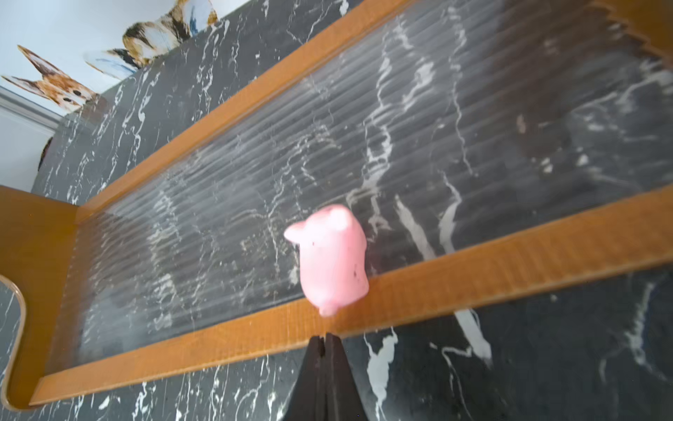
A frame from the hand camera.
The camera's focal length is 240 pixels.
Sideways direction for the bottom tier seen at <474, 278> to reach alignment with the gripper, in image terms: left.
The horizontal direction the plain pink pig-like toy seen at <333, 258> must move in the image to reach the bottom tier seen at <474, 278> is right.
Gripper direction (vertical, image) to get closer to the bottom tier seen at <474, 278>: up.
